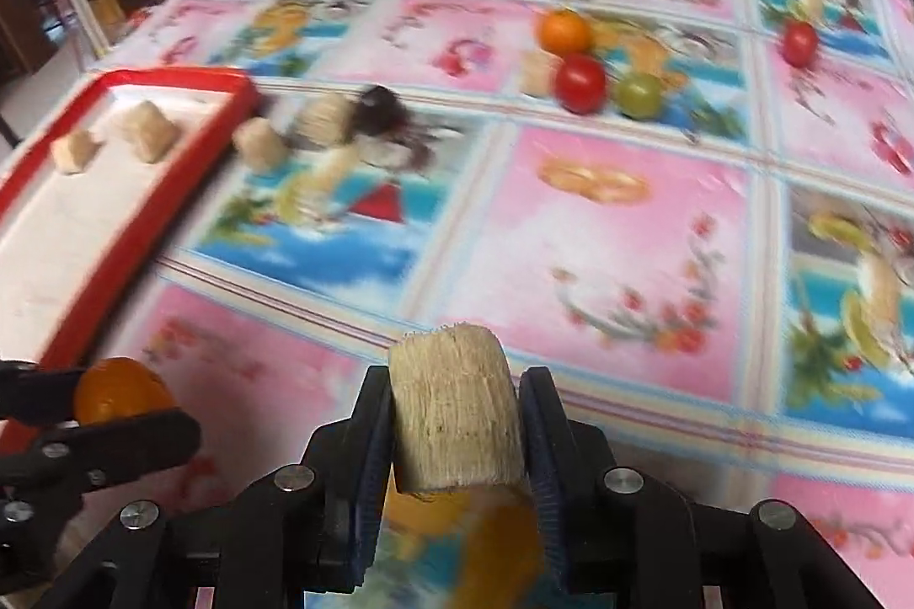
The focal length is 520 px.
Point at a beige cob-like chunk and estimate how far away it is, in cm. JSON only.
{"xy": [451, 408], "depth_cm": 10.1}
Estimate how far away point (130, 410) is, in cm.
12.8
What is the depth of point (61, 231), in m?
0.278
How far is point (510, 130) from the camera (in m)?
0.266
